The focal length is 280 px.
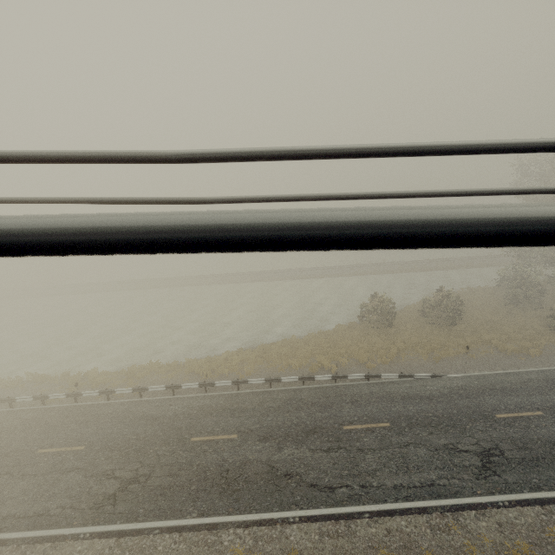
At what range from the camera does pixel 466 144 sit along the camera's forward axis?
161cm

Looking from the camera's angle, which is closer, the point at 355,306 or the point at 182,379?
the point at 182,379

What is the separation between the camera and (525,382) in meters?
15.7

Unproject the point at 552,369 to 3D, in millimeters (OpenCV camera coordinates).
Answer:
(16650, 5585, 16781)

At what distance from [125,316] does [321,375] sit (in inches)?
1130

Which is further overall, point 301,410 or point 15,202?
point 301,410

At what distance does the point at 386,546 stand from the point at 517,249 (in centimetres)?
2924

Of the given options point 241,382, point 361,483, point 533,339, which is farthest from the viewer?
point 533,339

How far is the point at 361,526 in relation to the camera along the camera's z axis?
948cm

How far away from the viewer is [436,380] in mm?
16609

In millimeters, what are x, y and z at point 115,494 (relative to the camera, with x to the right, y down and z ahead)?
(-6434, 8642, 11039)

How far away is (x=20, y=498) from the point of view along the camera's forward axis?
11188mm

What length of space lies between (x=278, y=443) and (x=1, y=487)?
11.8 meters

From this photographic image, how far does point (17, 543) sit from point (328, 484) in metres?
11.2

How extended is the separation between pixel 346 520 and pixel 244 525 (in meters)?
3.58

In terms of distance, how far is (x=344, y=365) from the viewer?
62.5 feet

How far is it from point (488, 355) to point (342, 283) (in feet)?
77.1

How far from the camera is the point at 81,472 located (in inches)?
477

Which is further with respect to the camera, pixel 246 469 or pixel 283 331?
pixel 283 331

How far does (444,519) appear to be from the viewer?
9.49 meters

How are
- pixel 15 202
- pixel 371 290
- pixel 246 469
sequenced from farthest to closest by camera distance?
pixel 371 290 → pixel 246 469 → pixel 15 202

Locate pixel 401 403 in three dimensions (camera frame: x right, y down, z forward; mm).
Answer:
(6579, 6717, 14773)
